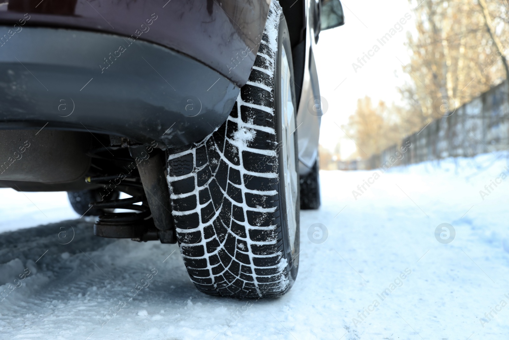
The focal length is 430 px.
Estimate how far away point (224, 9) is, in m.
0.683
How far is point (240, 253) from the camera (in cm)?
84.7
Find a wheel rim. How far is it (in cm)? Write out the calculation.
Position in the image: (289, 148)
Endpoints: (282, 46), (293, 251)
Size in the image = √((293 - 282)² + (251 - 46)²) = 205 px
Physical size ≈ 47.7 cm
Depth = focal length · physical size / size in the image = 430 · 47.7 / 205 = 100.1 cm
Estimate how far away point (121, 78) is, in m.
0.640
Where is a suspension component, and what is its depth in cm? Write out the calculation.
Position in the image: (155, 189)
Endpoints: (143, 145), (169, 242)
Size in the image = √((169 - 143)² + (242 - 145)²) = 100 px
Physical size ≈ 21.0 cm
Depth = focal length · physical size / size in the image = 430 · 21.0 / 100 = 90.3 cm
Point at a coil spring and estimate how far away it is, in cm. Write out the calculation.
Position in the image: (124, 215)
Endpoints: (91, 206), (149, 210)
Size in the image = √((149 - 91)² + (210 - 206)²) = 58 px
Physical size ≈ 13.8 cm
Depth = focal length · physical size / size in the image = 430 · 13.8 / 58 = 102.3 cm
